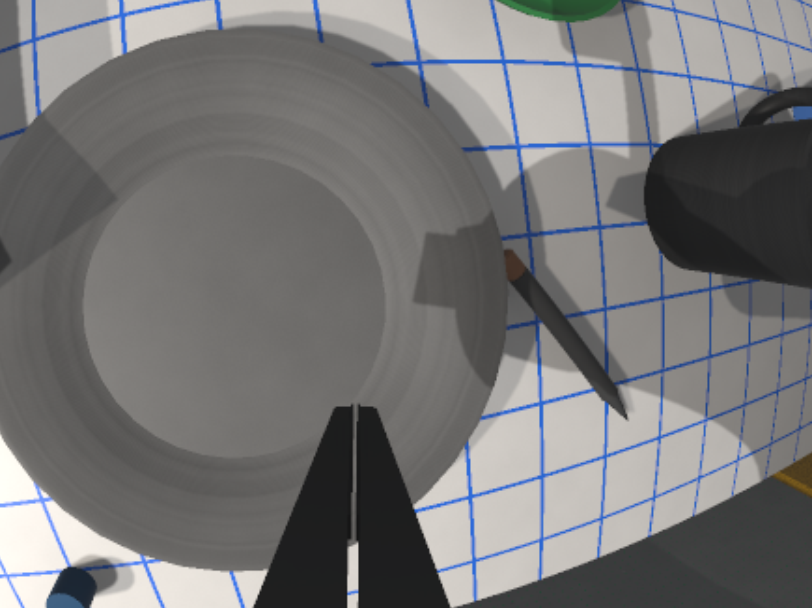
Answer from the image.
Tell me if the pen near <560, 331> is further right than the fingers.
yes
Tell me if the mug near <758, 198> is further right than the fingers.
yes
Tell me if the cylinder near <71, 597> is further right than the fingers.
no
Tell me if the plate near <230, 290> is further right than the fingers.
no
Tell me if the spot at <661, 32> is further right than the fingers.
yes
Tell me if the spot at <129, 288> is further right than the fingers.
no
